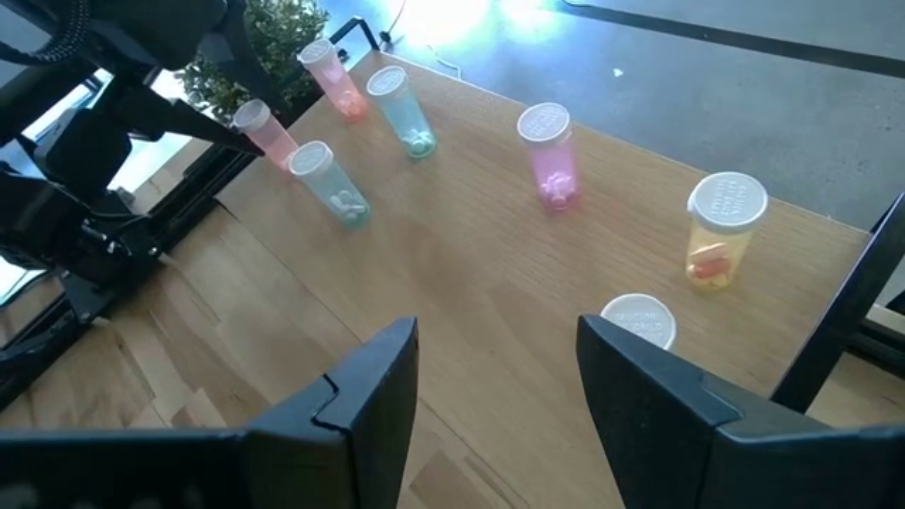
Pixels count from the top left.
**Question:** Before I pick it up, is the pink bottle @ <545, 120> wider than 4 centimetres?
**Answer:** nope

